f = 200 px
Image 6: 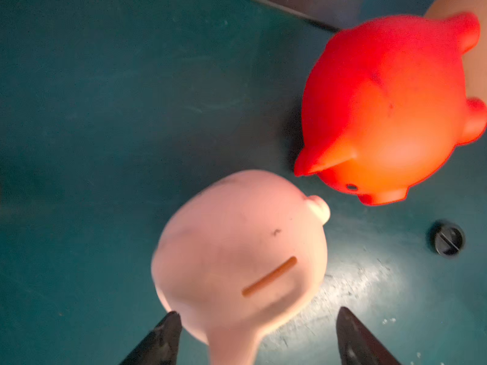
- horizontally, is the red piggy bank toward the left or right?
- right
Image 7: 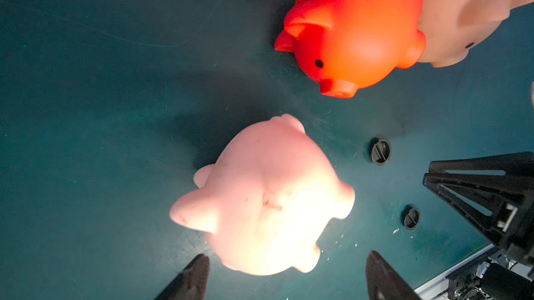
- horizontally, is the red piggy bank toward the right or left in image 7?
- right
